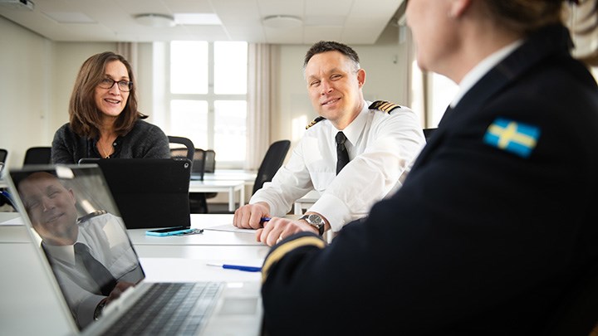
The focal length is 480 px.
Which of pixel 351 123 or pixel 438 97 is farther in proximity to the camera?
pixel 438 97

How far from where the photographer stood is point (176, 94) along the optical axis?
28.7 ft

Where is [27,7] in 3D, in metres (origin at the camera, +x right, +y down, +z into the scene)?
(-3.49, -2.06, 6.17)

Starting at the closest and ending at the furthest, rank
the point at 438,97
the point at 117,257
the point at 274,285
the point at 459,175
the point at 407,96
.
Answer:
the point at 459,175
the point at 274,285
the point at 117,257
the point at 438,97
the point at 407,96

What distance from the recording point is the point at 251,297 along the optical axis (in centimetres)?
74

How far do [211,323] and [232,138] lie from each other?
8251mm

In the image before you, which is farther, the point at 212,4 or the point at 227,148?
the point at 227,148

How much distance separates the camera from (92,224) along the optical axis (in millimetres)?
854

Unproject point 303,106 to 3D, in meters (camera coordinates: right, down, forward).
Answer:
(0.08, -1.09, 8.53)

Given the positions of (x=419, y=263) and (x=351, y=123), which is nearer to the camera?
(x=419, y=263)

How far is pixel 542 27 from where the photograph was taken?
590mm

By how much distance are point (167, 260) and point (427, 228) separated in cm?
74

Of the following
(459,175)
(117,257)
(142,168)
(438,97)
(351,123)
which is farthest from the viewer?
(438,97)

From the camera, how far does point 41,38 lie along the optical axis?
26.4 ft

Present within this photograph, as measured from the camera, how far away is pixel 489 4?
60 cm

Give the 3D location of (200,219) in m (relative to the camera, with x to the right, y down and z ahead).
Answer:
(-0.37, 0.19, 1.81)

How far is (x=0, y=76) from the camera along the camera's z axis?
275 inches

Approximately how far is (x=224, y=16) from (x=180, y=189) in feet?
18.7

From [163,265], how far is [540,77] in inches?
32.2

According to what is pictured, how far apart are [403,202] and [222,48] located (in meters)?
8.62

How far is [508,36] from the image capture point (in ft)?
2.01

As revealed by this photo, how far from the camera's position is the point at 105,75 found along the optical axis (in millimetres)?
2168

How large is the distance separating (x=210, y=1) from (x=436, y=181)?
19.8 feet
